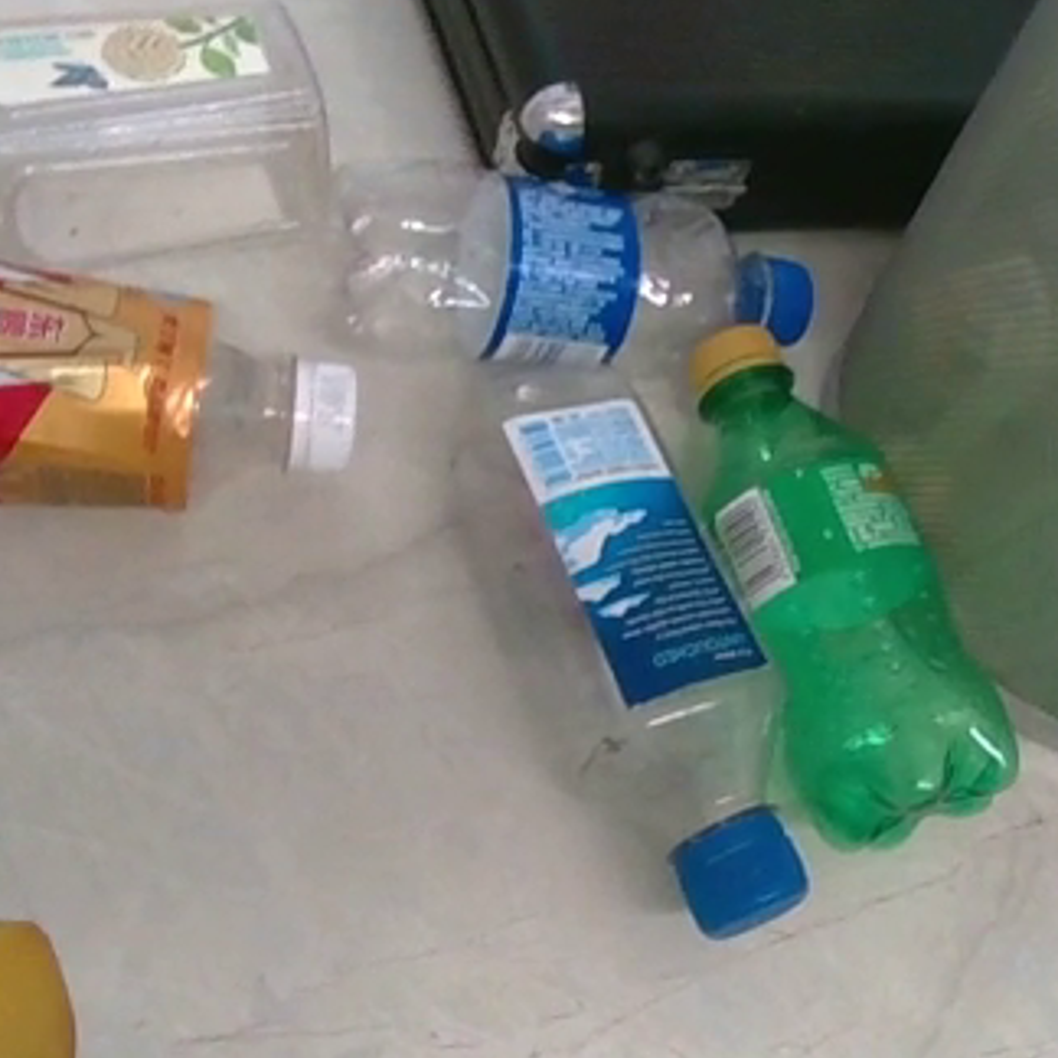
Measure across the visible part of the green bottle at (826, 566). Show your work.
Real span ≈ 15.7 cm
Edge pixels: (732, 331), (926, 816)
Span in the image = √((926 − 732)² + (816 − 331)²) = 522 px
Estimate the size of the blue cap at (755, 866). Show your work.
Real span ≈ 3.0 cm
Edge pixels: (688, 900), (796, 846)
Span in the image = √((796 − 688)² + (900 − 846)²) = 121 px
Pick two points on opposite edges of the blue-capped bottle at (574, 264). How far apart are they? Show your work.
Real span ≈ 5.2 cm
Edge pixels: (566, 365), (580, 192)
Span in the image = √((580 − 566)² + (365 − 192)²) = 174 px
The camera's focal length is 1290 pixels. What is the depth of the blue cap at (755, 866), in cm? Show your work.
Depth = focal length × real span ÷ span in the image = 1290 × 3.0 ÷ 121 = 32.0 cm
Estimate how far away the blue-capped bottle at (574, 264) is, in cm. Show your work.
Depth = focal length × real span ÷ span in the image = 1290 × 5.2 ÷ 174 = 38.6 cm
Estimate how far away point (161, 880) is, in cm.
30.4
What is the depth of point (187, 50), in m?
0.359
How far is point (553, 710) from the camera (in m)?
0.361
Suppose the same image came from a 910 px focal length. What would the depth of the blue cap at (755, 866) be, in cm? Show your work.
Depth = focal length × real span ÷ span in the image = 910 × 3.0 ÷ 121 = 22.6 cm
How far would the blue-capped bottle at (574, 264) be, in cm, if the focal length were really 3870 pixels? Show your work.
Depth = focal length × real span ÷ span in the image = 3870 × 5.2 ÷ 174 = 115.7 cm
